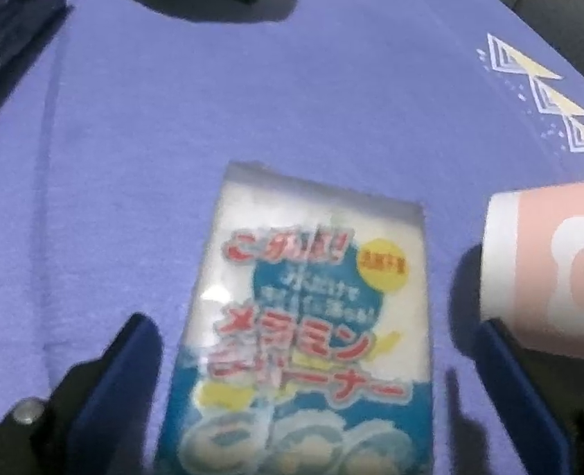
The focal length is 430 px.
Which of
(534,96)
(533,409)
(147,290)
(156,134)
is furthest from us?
(534,96)

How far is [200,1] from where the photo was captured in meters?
0.229

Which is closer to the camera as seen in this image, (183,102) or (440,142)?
(183,102)

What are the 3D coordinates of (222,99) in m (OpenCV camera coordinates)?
(-0.031, -0.060, 0.181)

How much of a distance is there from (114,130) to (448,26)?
0.266m

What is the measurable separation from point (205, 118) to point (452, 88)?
152mm

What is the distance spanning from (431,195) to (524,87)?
165 mm

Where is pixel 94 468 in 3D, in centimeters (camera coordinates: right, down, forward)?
(-4.2, 4.9, 7.4)

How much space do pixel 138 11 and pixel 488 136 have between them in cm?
21.2

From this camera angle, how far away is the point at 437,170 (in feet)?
0.611

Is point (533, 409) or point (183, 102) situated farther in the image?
point (183, 102)

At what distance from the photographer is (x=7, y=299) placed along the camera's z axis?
111 mm

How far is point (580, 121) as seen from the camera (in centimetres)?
26.3

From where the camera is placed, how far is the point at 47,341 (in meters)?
0.108

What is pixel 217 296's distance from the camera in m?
0.106

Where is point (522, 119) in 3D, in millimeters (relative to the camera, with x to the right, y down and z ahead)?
(146, -74, 235)

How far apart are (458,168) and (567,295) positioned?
0.336ft

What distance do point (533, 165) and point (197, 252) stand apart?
18.5 cm

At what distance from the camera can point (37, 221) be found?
12.8cm

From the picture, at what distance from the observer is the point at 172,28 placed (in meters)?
0.207

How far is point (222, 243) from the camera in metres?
0.115

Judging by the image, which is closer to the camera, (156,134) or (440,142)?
(156,134)

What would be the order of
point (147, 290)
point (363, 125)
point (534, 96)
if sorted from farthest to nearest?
point (534, 96)
point (363, 125)
point (147, 290)
